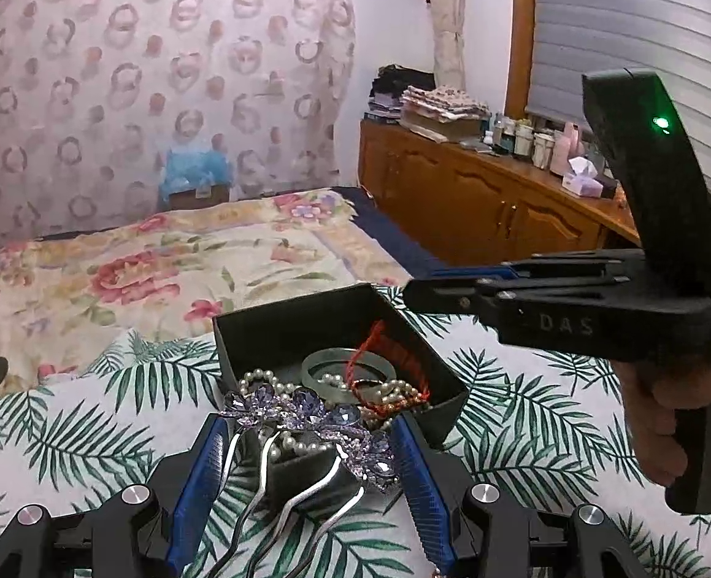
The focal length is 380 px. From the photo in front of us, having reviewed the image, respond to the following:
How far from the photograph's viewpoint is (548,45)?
1401 millimetres

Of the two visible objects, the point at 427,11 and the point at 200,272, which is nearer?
the point at 200,272

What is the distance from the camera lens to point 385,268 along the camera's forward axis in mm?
1050

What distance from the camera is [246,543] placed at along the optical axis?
17.2 centimetres

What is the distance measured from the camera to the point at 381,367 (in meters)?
0.278

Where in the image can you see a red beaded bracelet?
(389,348)

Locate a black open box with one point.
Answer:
(426,357)

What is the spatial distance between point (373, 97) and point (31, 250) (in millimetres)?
1915

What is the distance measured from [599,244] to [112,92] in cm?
214.4

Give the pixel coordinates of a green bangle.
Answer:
(330, 366)

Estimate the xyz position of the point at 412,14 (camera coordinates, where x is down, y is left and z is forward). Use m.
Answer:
(-1.681, -0.399, 1.845)

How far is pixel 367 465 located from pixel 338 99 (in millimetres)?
2177

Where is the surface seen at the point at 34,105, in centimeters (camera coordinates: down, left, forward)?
(-95.2, 148.4, 115.6)

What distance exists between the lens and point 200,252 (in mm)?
1044

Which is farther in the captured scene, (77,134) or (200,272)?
(77,134)

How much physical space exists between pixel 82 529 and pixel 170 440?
0.607 ft

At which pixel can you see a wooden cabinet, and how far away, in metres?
(484, 204), 1.492 metres

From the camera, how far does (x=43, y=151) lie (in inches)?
51.02

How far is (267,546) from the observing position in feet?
0.553

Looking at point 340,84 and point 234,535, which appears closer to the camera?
point 234,535

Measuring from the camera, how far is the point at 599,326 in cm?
10.3
